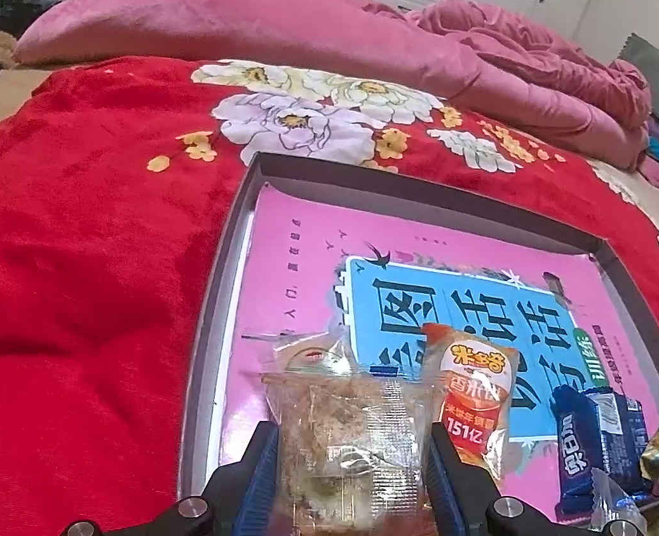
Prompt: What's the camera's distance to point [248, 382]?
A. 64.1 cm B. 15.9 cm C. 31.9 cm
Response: B

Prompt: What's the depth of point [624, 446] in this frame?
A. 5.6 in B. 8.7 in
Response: A

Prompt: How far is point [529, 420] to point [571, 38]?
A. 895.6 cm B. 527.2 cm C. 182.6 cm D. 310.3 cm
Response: D

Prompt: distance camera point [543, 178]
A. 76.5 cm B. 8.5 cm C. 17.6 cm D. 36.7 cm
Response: D

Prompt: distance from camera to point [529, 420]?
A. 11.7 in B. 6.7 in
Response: B

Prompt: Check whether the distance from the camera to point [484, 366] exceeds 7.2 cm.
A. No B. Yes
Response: B

